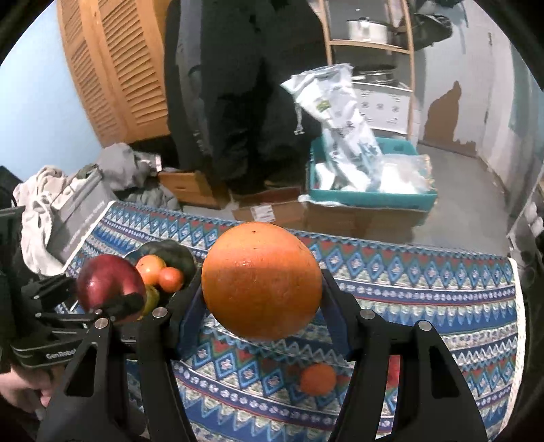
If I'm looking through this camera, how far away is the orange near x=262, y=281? About 0.087 m.
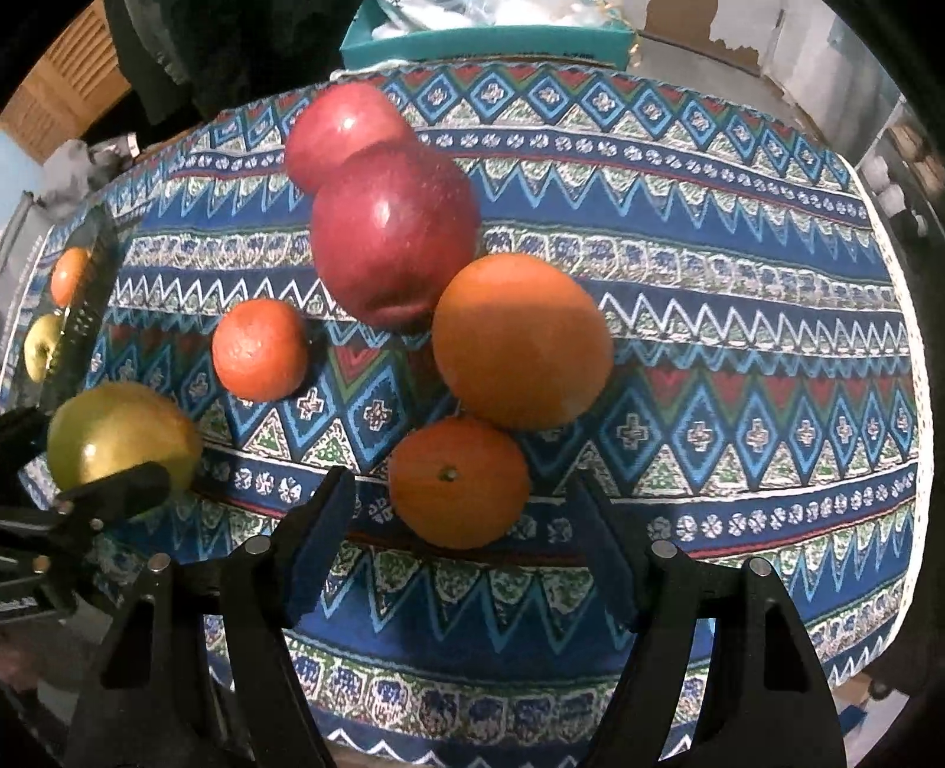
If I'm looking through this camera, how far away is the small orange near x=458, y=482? About 0.100 m.
